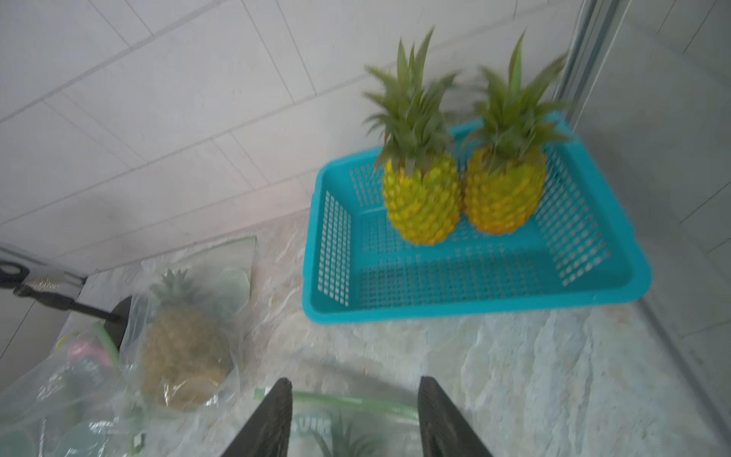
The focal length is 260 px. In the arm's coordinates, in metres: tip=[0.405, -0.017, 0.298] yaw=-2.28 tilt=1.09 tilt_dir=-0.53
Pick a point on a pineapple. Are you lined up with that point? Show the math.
Pineapple: pixel (422, 187)
Spot straight below the gripper: (429, 419)
Gap right in the image ≈ 0.039 m (as if seen from straight overhead; perspective puts the point's pixel left of the landing spot)
Gap up in the image ≈ 0.217 m
Image right, in the arm's axes = (cos(yaw), sin(yaw)) = (cos(-2.28), sin(-2.28)) = (-0.651, -0.759)
Image up, in the arm's axes = (-sin(yaw), cos(yaw)) = (0.759, -0.651)
Move = gap right × image right + gap up × image up = 0.039 × (-0.651, -0.759) + 0.217 × (0.759, -0.651) = (0.139, -0.171) m
New position = tip + move = (0.405, -0.017) + (0.139, -0.171) = (0.544, -0.188) m
Distance to move = √(0.139² + (-0.171)²) = 0.220 m
Lined up (within 0.02 m)? 0.220 ≥ 0.02, so no
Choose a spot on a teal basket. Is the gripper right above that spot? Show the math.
Teal basket: pixel (572, 259)
Spot straight below the gripper: (429, 419)
Gap right in the image ≈ 0.202 m
Gap up in the image ≈ 0.155 m
Image right, in the arm's axes = (cos(yaw), sin(yaw)) = (cos(-2.28), sin(-2.28)) = (-0.651, -0.759)
Image up, in the arm's axes = (-sin(yaw), cos(yaw)) = (0.759, -0.651)
Move = gap right × image right + gap up × image up = 0.202 × (-0.651, -0.759) + 0.155 × (0.759, -0.651) = (-0.014, -0.254) m
New position = tip + move = (0.405, -0.017) + (-0.014, -0.254) = (0.391, -0.271) m
Distance to move = √((-0.014)² + (-0.254)²) = 0.254 m
Lined up (within 0.02 m)? 0.254 ≥ 0.02, so no
